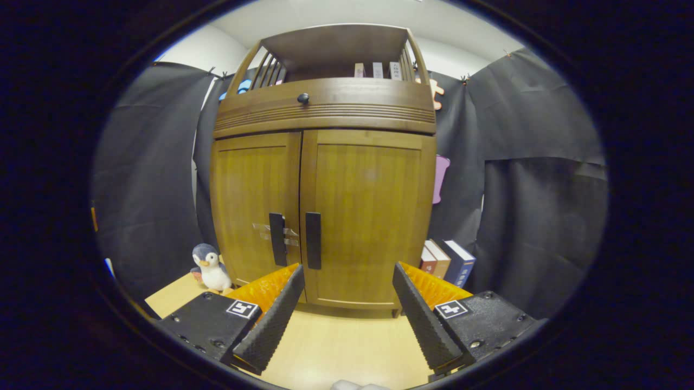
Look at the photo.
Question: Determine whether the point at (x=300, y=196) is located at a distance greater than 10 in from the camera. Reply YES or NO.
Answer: YES

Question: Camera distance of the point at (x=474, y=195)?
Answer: 35.6 in

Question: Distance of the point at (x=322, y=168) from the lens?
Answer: 13.6 in

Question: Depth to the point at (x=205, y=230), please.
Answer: 32.1 in

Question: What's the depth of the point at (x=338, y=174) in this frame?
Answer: 13.6 in

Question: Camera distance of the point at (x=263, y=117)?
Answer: 13.2 in

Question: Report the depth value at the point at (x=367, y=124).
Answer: 12.7 in

